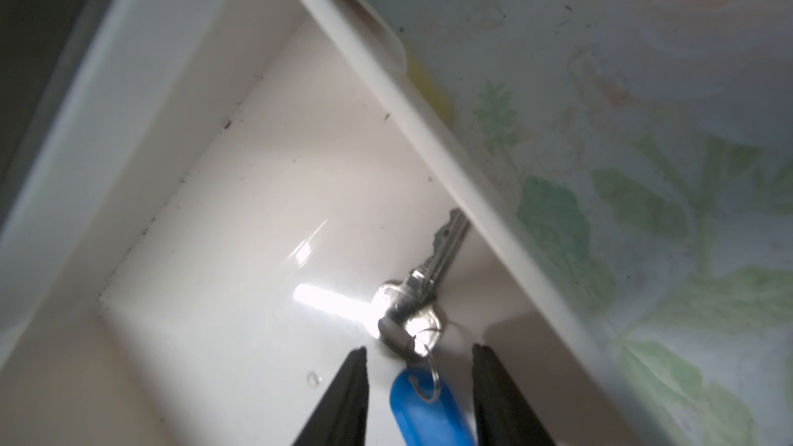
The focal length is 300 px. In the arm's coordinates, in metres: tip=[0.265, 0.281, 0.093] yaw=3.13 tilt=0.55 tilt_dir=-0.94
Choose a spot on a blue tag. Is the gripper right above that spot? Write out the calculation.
Blue tag: pixel (424, 406)
Where the gripper would land: (419, 349)
Offset right in the picture ≈ 0.002 m
Offset up in the picture ≈ -0.015 m
Picture right, in the arm's axes = (cos(yaw), sin(yaw)) = (cos(3.13), sin(3.13)) = (-1.000, 0.012)
Picture up, in the arm's axes = (-sin(yaw), cos(yaw)) = (-0.012, -1.000)
Move = offset right × picture right + offset up × picture up = 0.002 × (-1.000, 0.012) + (-0.015) × (-0.012, -1.000) = (-0.002, 0.015) m
New position = tip + move = (0.265, 0.281) + (-0.002, 0.015) = (0.263, 0.296) m
Length of the move = √((-0.002)² + 0.015²) = 0.015 m
Lined up (within 0.02 m)? 0.015 < 0.02, so yes
